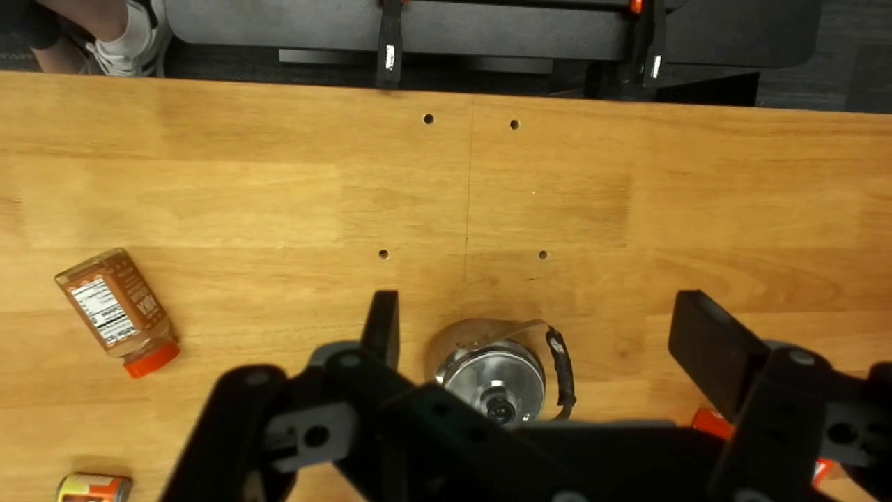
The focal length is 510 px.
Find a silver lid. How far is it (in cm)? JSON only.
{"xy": [493, 375], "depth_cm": 44.6}
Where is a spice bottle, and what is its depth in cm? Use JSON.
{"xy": [103, 284], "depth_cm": 42.3}
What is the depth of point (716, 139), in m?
0.51
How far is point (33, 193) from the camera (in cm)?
43.8
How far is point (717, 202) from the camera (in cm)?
52.5
